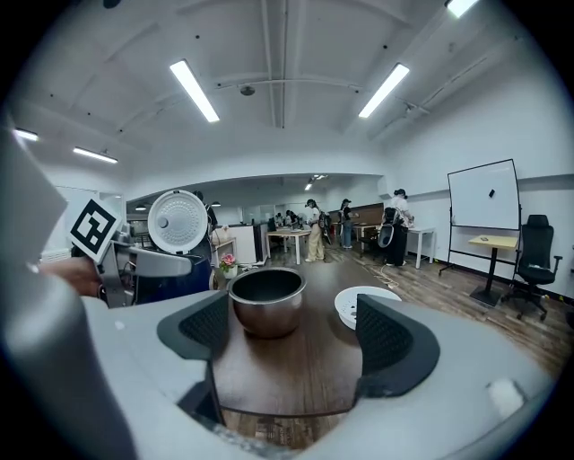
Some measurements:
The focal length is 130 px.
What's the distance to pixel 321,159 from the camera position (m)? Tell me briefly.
About 2.97 metres from the camera.
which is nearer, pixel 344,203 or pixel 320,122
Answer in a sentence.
Pixel 320,122 is the nearer one.
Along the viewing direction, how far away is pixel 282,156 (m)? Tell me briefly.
Somewhere near 2.93 metres.
